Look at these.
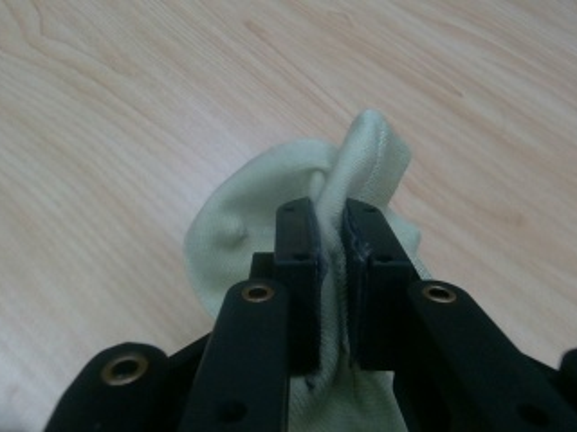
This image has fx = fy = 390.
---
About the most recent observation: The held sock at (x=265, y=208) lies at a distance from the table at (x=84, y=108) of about 146 millimetres.
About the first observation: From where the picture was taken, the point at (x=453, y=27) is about 295 millimetres away.
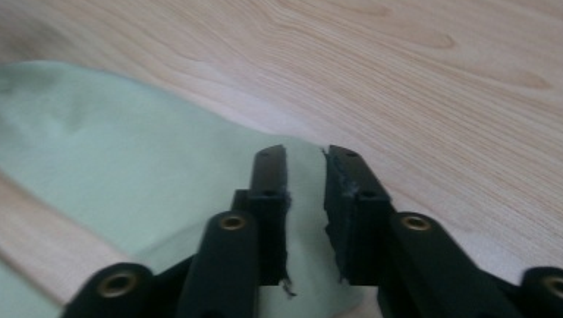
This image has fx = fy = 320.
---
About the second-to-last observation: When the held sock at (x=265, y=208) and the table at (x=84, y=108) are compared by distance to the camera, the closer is the held sock.
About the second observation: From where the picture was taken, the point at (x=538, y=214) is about 138 millimetres away.
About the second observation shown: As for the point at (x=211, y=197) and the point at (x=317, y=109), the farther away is the point at (x=317, y=109).
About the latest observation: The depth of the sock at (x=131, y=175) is 147 millimetres.
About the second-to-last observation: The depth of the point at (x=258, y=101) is 234 millimetres.
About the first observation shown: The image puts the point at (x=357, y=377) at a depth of 89 millimetres.
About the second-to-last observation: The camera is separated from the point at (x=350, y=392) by 90 millimetres.
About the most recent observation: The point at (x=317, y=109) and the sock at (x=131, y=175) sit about 96 millimetres from each other.
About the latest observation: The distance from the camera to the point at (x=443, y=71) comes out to 172 millimetres.
